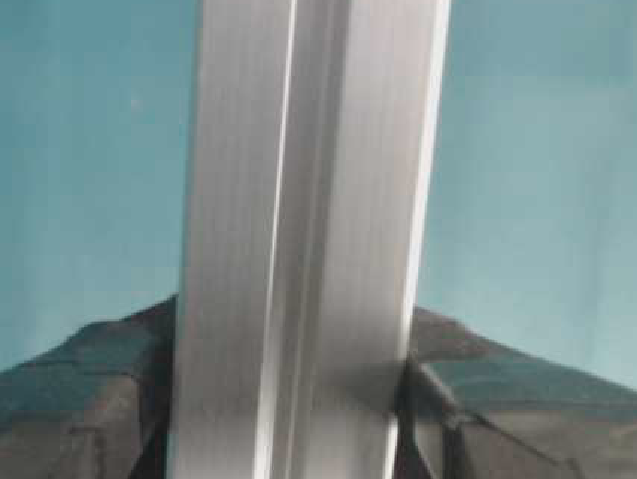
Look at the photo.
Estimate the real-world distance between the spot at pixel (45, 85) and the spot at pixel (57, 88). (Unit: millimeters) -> 6 mm
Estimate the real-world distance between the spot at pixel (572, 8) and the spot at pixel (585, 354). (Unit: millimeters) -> 168 mm
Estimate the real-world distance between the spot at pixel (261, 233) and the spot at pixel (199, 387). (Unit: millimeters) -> 20 mm
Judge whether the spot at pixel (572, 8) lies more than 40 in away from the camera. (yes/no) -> no
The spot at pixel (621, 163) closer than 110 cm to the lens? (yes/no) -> yes
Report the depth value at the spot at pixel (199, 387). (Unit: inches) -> 4.5 in
